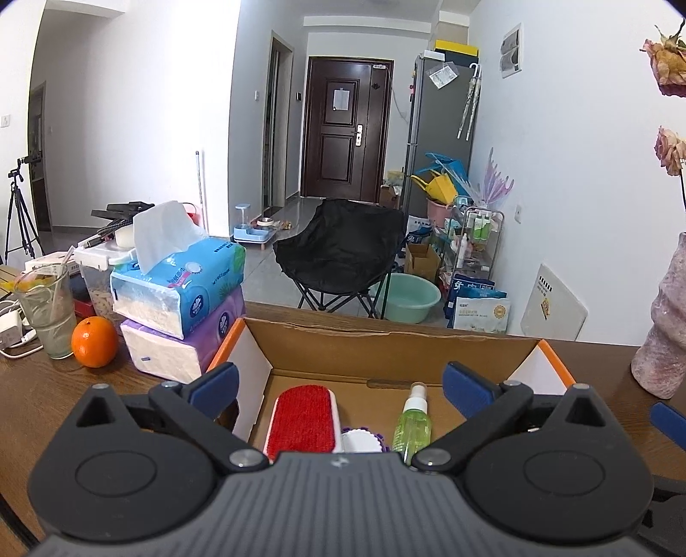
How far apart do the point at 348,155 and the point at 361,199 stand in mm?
654

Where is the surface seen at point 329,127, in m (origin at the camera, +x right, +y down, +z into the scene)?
(-0.176, -2.189, 4.041)

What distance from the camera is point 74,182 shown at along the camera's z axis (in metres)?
2.50

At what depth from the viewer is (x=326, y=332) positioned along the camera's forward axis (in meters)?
0.31

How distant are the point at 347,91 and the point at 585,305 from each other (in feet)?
13.30

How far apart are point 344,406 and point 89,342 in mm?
294

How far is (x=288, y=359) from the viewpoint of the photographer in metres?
0.32

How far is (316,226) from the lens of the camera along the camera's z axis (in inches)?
62.42

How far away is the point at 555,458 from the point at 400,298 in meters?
1.81

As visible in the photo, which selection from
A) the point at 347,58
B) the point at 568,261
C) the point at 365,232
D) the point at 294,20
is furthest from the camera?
the point at 347,58

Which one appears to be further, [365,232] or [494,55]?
[494,55]

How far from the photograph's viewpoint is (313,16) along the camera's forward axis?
3112 mm

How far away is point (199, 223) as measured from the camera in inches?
100.19

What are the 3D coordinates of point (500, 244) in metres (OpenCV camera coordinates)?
(0.938, -0.246, 1.730)

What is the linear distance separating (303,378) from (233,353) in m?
0.09

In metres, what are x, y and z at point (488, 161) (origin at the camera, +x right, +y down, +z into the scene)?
(1.043, -0.884, 1.992)

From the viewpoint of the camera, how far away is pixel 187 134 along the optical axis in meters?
2.21

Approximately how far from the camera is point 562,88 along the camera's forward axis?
95.5cm

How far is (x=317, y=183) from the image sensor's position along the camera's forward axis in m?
4.42

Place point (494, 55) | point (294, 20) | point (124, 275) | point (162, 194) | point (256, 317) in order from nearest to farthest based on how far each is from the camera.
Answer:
point (124, 275) < point (256, 317) < point (494, 55) < point (162, 194) < point (294, 20)

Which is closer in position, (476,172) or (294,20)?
(476,172)

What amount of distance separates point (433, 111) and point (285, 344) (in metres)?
2.70

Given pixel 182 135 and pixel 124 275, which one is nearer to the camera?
pixel 124 275
